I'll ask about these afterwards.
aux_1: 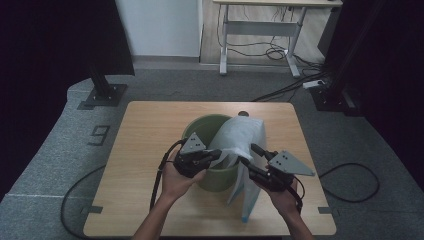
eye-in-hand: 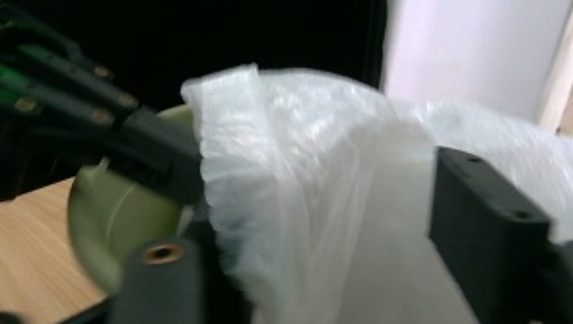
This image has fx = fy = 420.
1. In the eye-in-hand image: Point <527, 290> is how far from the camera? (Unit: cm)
7.1 cm or so.
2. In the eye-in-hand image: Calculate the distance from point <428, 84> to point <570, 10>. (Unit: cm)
Just about 60.5 cm.
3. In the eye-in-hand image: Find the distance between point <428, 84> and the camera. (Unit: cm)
The depth is 187.5 cm.
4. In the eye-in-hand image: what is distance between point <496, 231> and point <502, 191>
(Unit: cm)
Looks like 1.0 cm.
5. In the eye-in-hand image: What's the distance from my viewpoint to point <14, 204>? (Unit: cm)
52.2 cm.
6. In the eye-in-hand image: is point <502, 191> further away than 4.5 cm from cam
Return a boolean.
true
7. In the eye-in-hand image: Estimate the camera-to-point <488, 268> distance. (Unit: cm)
Looks like 7.4 cm.
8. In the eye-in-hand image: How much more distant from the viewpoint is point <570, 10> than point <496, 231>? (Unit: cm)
About 137.7 cm further away.
